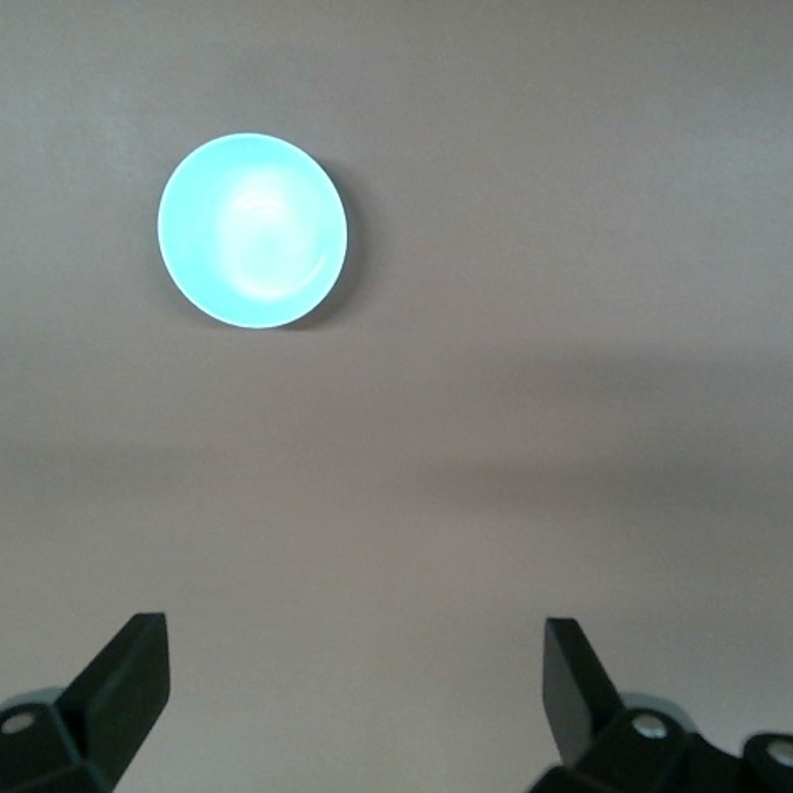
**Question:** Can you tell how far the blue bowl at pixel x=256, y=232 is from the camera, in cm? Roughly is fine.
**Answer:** 44 cm

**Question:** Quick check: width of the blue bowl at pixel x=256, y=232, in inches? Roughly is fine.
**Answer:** 5 in

